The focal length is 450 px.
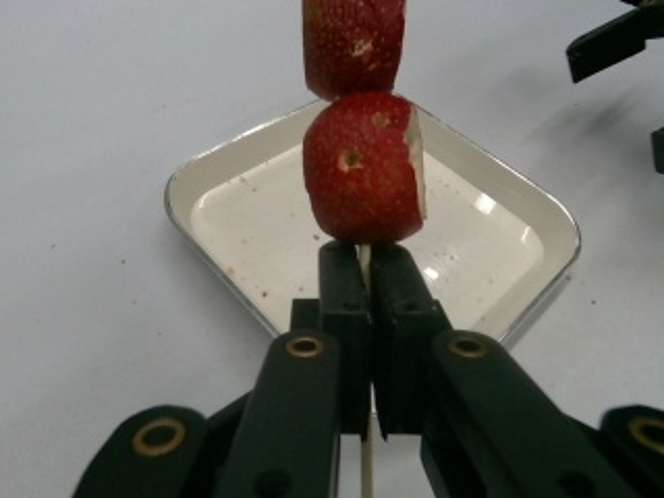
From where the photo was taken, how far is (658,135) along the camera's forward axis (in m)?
0.190

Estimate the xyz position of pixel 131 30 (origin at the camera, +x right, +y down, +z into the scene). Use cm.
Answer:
(-13.8, -15.1, 30.1)

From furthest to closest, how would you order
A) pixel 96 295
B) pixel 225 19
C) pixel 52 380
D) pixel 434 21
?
pixel 434 21, pixel 225 19, pixel 96 295, pixel 52 380

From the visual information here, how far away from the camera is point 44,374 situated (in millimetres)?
157

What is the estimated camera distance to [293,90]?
0.922 ft

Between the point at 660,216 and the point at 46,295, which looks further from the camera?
the point at 660,216

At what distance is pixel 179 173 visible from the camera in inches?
7.84

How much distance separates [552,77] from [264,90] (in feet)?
0.694

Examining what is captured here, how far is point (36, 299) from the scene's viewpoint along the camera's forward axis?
174 mm

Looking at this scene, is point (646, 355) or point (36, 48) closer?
point (646, 355)

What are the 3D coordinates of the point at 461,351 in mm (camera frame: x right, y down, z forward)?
(19, 15, 68)

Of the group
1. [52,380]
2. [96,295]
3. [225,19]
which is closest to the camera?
[52,380]

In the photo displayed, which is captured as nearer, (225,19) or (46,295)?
(46,295)

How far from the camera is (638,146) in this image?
291 mm

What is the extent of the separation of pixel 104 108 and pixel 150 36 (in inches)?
3.28

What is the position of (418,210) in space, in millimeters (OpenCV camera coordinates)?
(17, -8, 90)

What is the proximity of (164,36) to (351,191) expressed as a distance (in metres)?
0.282

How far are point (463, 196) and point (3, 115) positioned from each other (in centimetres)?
25.3

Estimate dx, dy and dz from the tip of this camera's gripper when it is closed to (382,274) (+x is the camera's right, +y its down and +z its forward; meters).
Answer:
(0.004, -0.001, -0.026)

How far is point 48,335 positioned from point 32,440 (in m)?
0.039

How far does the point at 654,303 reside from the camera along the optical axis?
215 millimetres

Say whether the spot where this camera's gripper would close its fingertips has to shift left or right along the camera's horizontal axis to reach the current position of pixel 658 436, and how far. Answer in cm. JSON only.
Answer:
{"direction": "right", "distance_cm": 3.4}

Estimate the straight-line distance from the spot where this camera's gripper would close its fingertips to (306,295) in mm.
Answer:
79

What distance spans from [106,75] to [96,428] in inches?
8.39

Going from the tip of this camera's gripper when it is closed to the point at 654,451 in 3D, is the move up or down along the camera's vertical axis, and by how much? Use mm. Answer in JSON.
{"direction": "down", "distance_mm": 17}

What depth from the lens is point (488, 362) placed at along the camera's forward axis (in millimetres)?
66

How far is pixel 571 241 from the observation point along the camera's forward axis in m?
0.209
